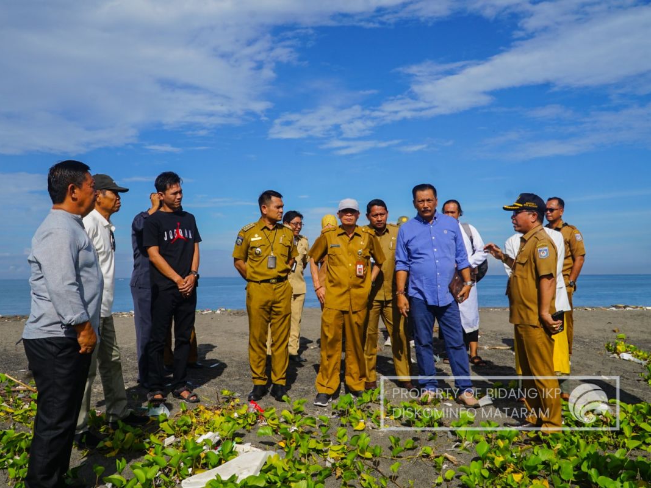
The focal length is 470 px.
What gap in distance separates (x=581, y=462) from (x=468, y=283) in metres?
2.35

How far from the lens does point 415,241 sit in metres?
5.73

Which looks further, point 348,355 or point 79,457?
point 348,355

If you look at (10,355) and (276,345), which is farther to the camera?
(10,355)

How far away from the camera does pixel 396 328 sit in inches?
243

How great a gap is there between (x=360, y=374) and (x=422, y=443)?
146cm

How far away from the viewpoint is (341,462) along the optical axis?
12.5ft

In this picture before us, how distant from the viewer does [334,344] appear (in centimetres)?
556

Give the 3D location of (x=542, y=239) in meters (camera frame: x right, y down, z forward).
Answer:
(2.04, -0.04, 4.46)

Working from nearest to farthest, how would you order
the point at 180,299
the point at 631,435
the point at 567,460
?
the point at 567,460
the point at 631,435
the point at 180,299

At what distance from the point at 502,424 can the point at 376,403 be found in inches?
53.7

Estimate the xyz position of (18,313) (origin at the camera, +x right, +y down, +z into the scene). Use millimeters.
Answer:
(-15064, 3404, 22595)

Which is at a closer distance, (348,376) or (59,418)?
(59,418)

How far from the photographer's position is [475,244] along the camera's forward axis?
280 inches

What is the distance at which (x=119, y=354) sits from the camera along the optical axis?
4445 millimetres

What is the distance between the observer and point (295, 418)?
4728 mm

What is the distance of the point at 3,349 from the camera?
822 centimetres

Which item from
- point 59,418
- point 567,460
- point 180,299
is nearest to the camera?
point 59,418

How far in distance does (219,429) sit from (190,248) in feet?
7.30

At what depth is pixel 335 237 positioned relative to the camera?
566 centimetres

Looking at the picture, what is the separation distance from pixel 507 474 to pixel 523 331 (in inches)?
55.2

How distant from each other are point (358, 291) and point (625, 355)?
5.29m

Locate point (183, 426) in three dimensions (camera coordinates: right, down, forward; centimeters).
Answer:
(-136, 174, 444)
